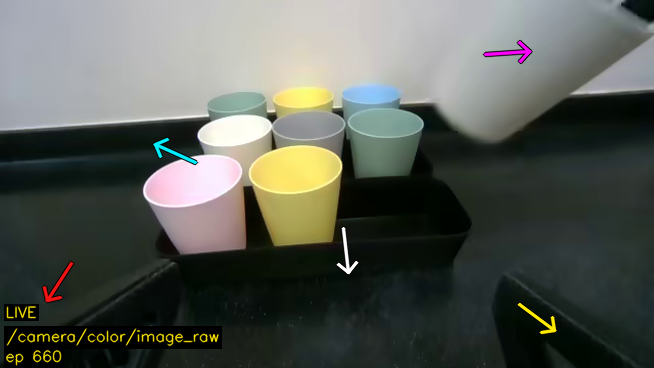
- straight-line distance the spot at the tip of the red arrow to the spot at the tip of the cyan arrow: 26.3 cm
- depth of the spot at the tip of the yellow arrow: 7.1 cm
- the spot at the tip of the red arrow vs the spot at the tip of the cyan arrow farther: the spot at the tip of the cyan arrow
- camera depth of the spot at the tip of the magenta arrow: 15.6 cm
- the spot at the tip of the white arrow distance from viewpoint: 27.8 cm
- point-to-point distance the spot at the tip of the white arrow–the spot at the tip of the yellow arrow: 21.3 cm
